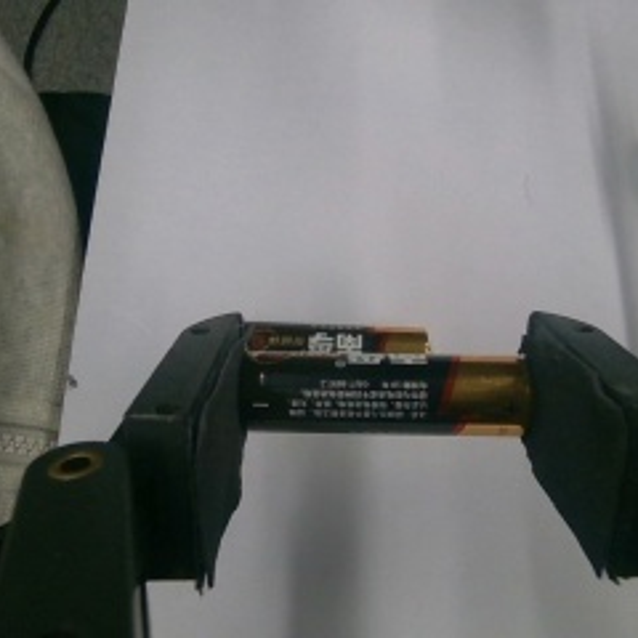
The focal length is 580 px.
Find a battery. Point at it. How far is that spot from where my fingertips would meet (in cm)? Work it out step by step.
Where the fingertips would meet: at (379, 353), depth ≈ 11.2 cm
Battery: at (384, 392), depth ≈ 8.2 cm
Ahead = object depth − fingertip depth = 8.2 − 11.2 = -3.0 cm
Right of the fingertips ≈ -0.2 cm
Down from the fingertips ≈ 0.4 cm
Straight-line distance = √(ahead² + right² + down²) = √((-3.0)² + (-0.2)² + 0.4²) = 3.0 cm
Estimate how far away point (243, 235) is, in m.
0.172
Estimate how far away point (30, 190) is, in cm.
21.9
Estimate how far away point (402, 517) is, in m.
0.149
